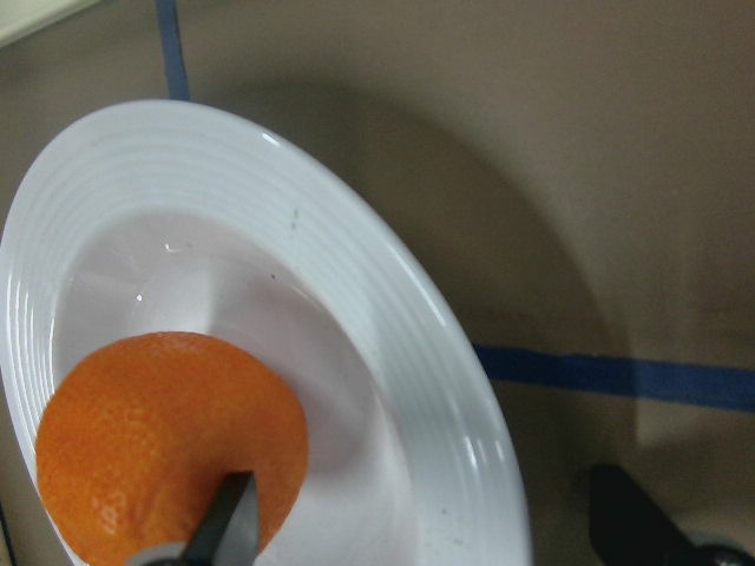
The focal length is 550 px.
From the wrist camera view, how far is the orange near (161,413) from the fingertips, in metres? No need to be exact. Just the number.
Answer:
0.07
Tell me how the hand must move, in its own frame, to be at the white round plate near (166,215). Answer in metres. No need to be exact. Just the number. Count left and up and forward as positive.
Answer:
[0.08, 0.08, 0.02]
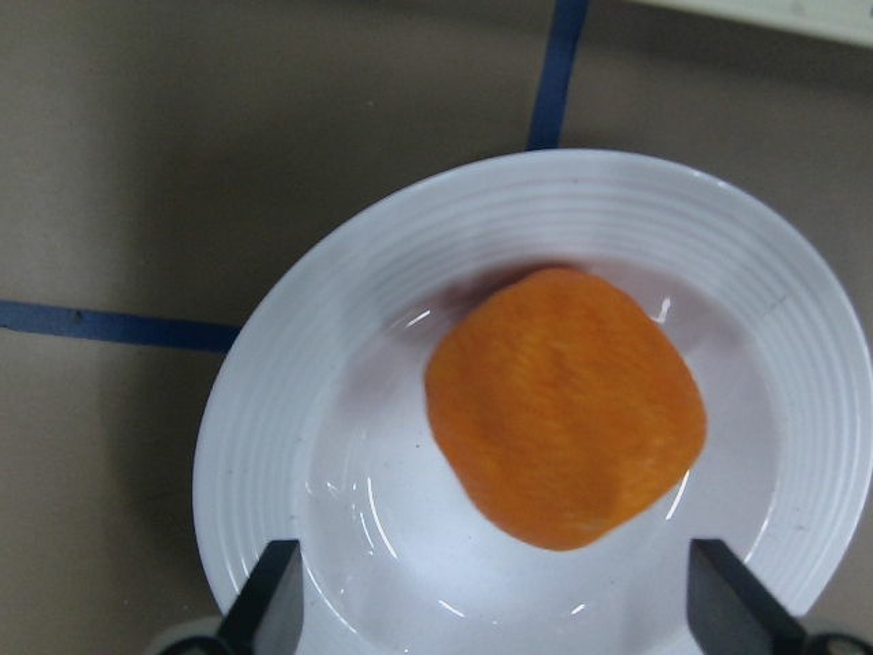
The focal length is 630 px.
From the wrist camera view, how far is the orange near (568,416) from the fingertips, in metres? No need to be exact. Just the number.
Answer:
0.04
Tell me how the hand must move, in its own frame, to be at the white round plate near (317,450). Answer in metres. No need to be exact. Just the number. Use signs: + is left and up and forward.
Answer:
[0.05, 0.01, 0.04]
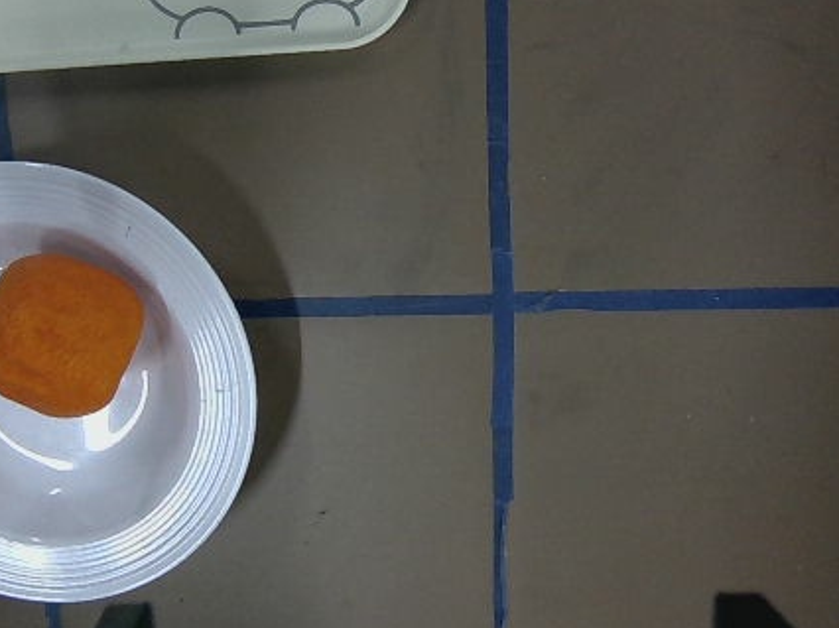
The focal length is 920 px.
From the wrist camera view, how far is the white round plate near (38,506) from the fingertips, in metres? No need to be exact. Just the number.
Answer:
0.37
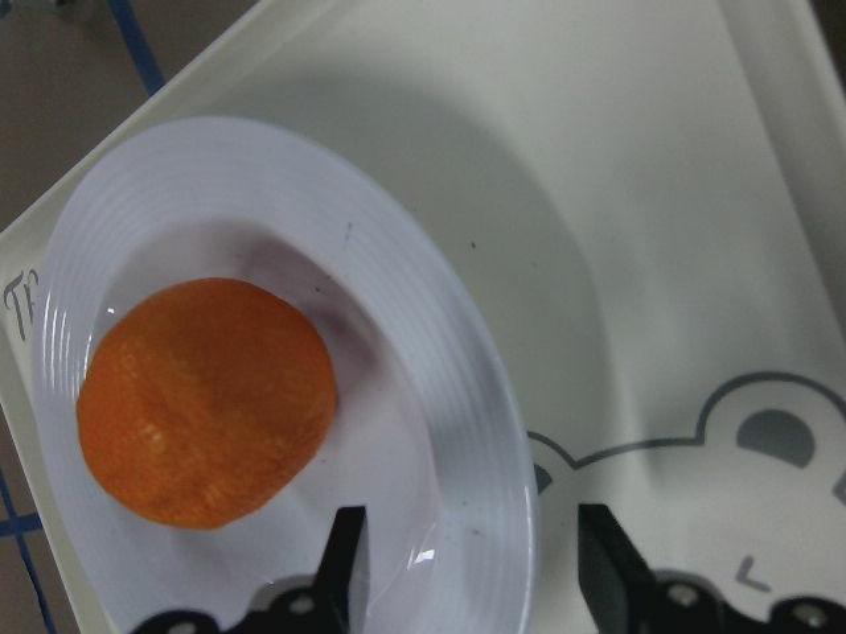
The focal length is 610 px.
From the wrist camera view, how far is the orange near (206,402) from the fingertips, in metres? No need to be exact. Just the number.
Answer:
0.08
